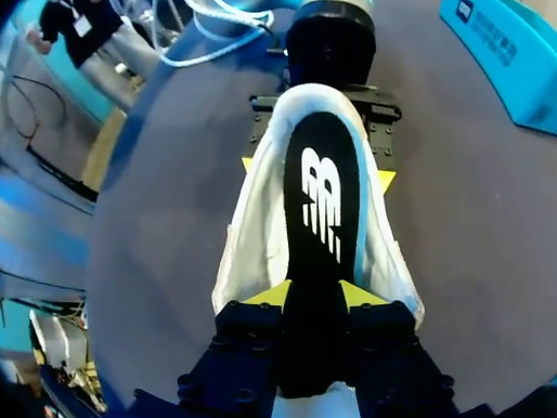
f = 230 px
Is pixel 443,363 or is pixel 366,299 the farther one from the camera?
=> pixel 443,363
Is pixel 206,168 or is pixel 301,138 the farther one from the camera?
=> pixel 206,168
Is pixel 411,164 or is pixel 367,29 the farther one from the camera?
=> pixel 411,164
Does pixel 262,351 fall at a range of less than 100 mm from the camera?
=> Yes
